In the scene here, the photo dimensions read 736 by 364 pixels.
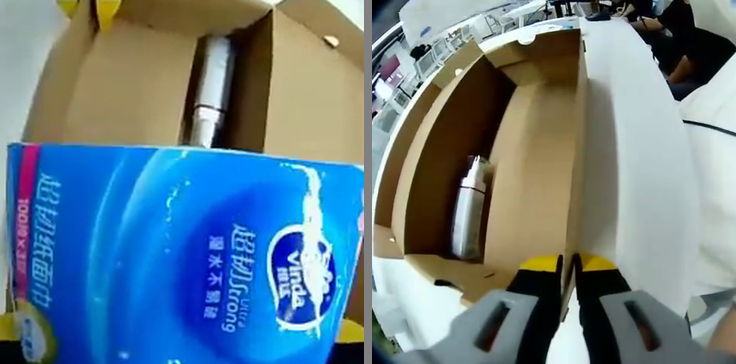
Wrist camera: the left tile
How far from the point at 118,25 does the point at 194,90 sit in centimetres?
10.5

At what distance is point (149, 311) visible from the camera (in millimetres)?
60

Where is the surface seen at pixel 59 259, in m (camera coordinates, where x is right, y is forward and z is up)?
(-0.026, 0.060, -0.016)

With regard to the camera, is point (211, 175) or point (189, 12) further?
point (189, 12)

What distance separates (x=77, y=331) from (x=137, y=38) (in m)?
0.292

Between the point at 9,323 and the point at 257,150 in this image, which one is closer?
the point at 9,323

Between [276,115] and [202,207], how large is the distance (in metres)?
0.182

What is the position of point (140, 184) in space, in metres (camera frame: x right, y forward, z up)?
(-0.008, 0.061, 0.000)

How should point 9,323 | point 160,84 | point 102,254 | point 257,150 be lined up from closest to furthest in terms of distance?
point 102,254 < point 9,323 < point 257,150 < point 160,84

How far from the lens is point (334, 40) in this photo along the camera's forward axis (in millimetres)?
257

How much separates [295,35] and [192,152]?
0.238m

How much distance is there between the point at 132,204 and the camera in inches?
2.40

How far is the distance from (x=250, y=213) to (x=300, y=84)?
213mm

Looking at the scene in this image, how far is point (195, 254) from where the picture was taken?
61 millimetres

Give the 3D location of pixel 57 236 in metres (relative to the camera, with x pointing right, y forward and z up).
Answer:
(-0.026, 0.061, -0.012)

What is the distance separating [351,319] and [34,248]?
310mm

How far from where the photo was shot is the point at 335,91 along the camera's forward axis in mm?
261

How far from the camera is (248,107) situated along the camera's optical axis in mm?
248

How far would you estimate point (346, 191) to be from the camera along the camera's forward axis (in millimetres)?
65

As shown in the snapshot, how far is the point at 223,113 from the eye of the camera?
275 millimetres

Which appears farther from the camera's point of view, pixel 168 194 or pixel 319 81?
pixel 319 81

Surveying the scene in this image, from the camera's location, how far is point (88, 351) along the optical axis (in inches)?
2.30

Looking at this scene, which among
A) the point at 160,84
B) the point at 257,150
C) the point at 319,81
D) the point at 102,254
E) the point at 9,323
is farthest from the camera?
the point at 160,84
